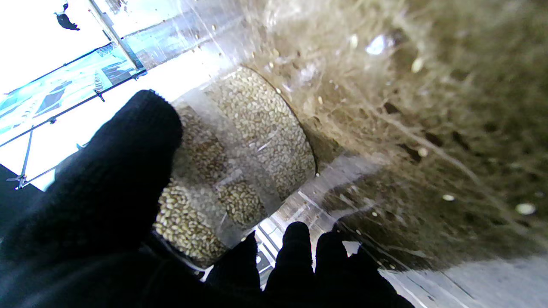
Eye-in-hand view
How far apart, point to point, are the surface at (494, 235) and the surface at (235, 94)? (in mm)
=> Roughly 100 mm in a straight line.
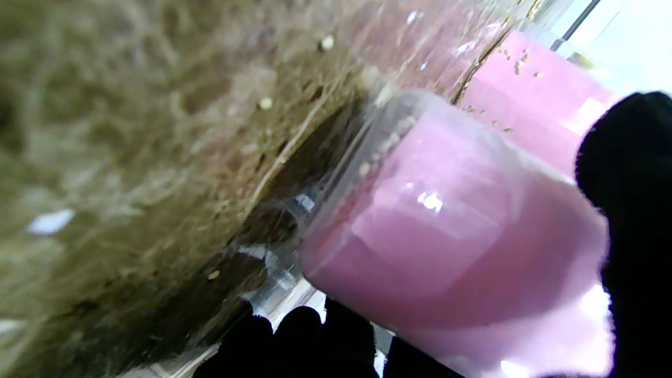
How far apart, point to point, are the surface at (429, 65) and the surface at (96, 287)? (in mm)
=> Roughly 118 mm in a straight line.
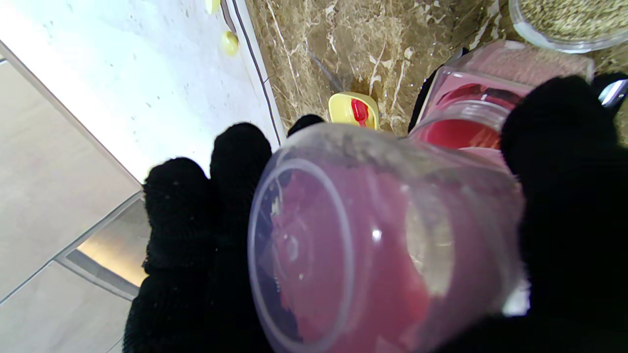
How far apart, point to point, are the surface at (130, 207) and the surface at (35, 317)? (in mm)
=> Roughly 190 mm in a straight line.
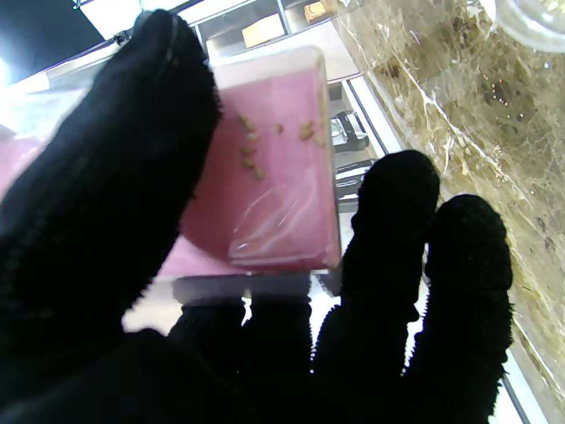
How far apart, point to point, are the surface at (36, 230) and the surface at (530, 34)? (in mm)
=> Roughly 144 mm in a straight line.
